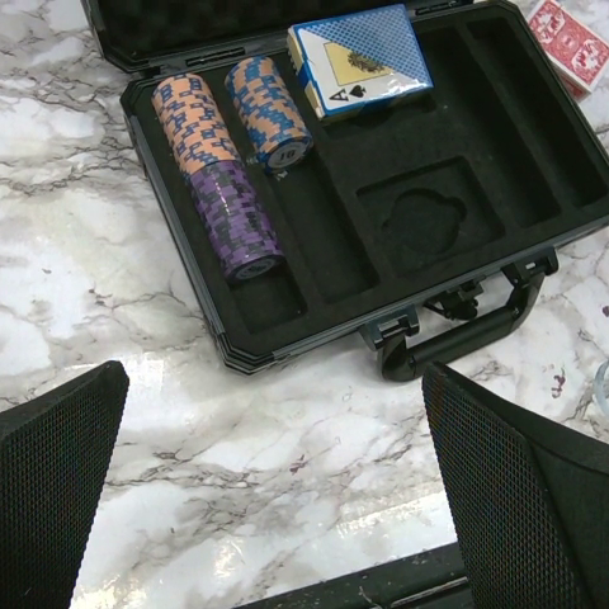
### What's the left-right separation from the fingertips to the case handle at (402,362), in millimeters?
right: 80

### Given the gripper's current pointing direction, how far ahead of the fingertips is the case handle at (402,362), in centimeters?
10.9

